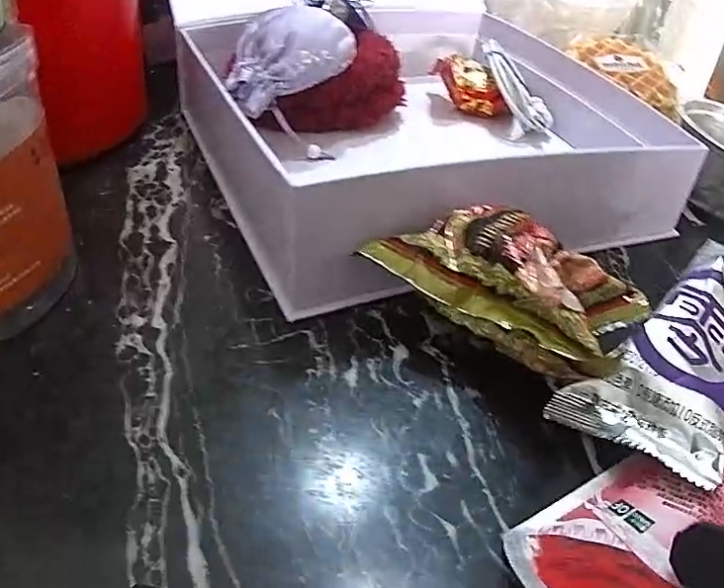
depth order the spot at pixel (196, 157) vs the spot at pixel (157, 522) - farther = spot at pixel (196, 157)
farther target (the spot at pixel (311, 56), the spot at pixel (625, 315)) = spot at pixel (311, 56)
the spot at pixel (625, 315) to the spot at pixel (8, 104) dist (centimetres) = 23.9
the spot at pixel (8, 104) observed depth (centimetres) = 18.3
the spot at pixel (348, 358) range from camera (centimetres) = 22.1
